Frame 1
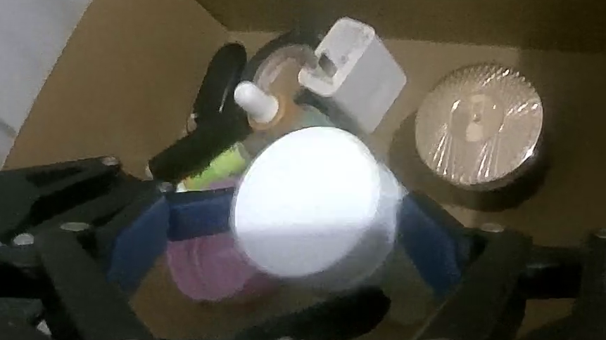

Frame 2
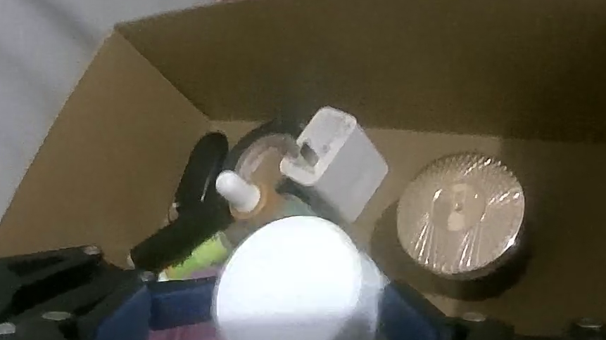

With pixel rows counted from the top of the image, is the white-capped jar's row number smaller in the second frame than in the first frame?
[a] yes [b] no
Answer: b
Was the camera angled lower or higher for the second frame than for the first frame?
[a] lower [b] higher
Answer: b
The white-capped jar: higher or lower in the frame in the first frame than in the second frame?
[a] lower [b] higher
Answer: b
